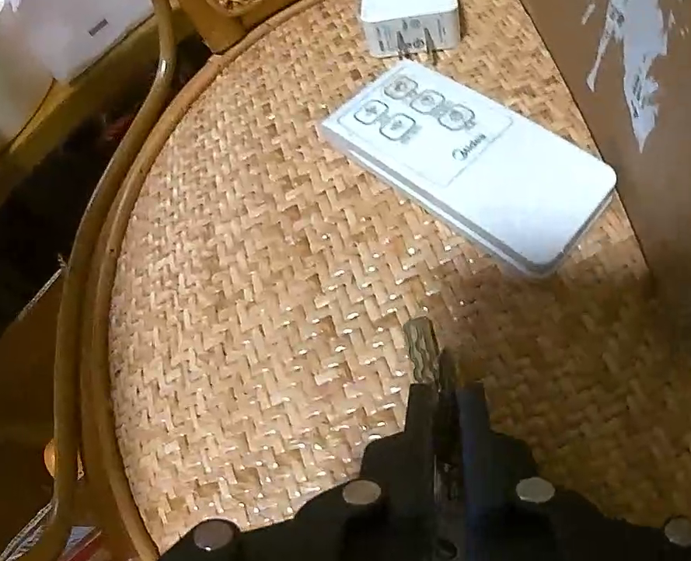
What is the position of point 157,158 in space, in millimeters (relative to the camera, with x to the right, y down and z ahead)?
(-107, -65, 246)

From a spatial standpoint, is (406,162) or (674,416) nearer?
(674,416)

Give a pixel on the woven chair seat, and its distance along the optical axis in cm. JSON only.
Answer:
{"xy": [264, 311], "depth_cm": 17.8}

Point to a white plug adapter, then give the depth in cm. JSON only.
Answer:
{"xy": [409, 8], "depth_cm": 19.9}

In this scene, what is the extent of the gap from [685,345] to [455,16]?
17.3cm

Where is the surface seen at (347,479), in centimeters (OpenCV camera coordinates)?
(-0.1, 6.3, 14.4)

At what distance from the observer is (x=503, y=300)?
6.04 inches

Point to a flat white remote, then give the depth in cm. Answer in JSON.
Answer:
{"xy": [477, 166], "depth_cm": 16.1}

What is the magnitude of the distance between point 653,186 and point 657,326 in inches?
1.85

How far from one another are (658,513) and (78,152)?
0.526 metres

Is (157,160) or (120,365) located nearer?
(120,365)

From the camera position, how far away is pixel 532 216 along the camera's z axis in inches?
5.78

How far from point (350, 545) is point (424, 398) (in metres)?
0.049

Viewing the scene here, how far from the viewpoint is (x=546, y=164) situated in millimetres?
154

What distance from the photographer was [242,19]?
261 millimetres

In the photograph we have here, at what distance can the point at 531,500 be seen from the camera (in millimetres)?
73

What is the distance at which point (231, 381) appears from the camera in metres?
0.170

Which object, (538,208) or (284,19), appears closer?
(538,208)

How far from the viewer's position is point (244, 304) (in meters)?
0.182

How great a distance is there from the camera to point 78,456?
177mm
